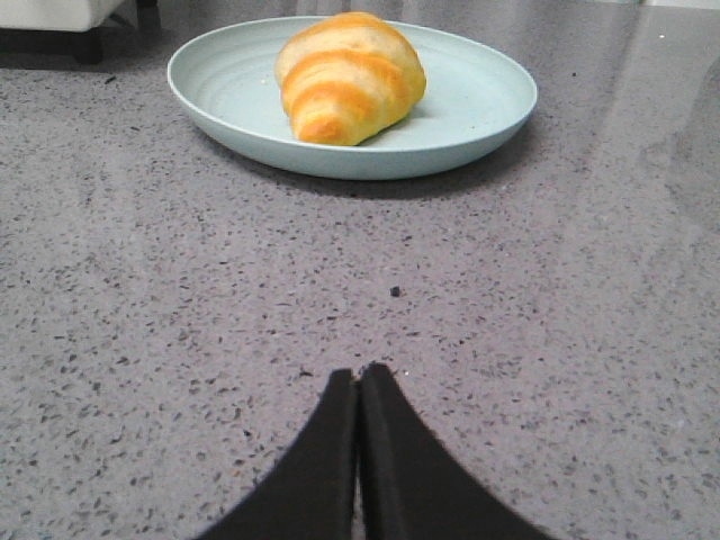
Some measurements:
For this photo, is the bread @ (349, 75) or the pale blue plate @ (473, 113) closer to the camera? the bread
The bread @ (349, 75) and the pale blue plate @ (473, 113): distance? about 0.09 metres
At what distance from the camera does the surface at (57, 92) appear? about 0.32 metres
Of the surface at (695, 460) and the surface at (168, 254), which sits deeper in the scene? the surface at (168, 254)
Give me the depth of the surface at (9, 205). about 0.23 metres
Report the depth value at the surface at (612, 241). about 0.24 metres
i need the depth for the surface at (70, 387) about 0.16 metres
